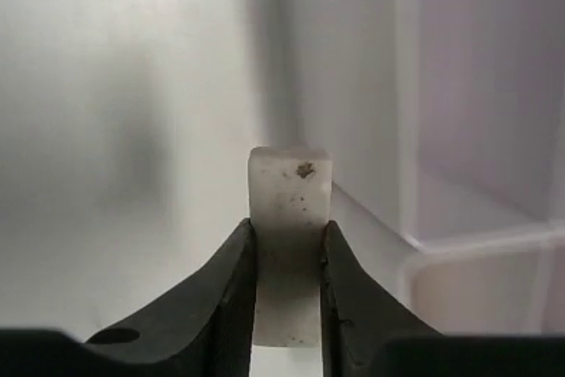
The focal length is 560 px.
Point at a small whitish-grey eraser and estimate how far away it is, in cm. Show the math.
Pixel: (289, 178)
Edges: (289, 150), (289, 346)
Apparent span = 346 - 150 = 196 px
True span ≈ 4.9 cm
Distance from the camera = focal length * true span / apparent span = 560 * 4.9 / 196 = 14.0 cm
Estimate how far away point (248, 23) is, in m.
0.201
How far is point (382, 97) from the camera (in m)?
0.177
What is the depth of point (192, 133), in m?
0.207
